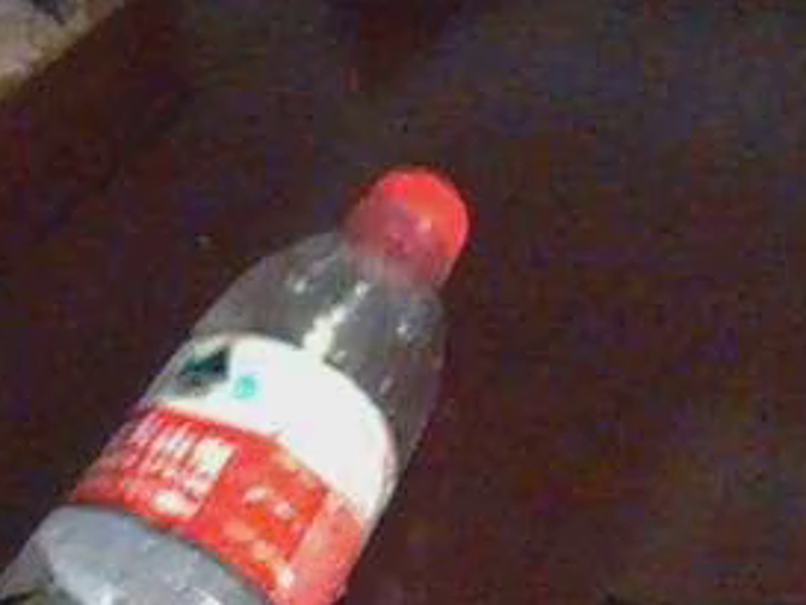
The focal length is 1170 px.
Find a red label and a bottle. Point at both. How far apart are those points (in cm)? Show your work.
Red label: at (211, 482), depth ≈ 24.4 cm
Bottle: at (184, 579), depth ≈ 23.5 cm
Gap in the image plane ≈ 1.9 cm
Depth gap = 24.4 - 23.5 = 0.9 cm
Straight-line distance = √(gap in the image plane² + depth gap²) = √(1.9² + 0.9²) = 2.1 cm
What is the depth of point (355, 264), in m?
0.29
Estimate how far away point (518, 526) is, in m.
0.30
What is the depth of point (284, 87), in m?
0.47
